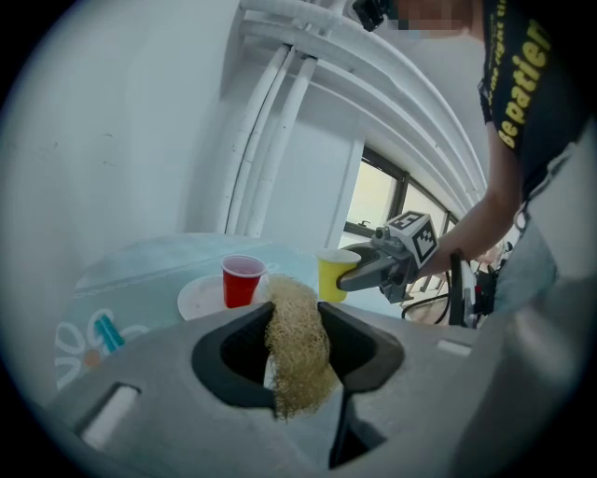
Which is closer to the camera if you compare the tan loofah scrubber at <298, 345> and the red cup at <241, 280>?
tan loofah scrubber
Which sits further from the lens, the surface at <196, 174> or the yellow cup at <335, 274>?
surface at <196, 174>
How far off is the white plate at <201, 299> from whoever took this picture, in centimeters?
20.5
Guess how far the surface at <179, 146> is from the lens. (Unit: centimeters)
51.7
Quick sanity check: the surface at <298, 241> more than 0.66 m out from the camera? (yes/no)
yes
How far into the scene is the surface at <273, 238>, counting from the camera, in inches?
39.5
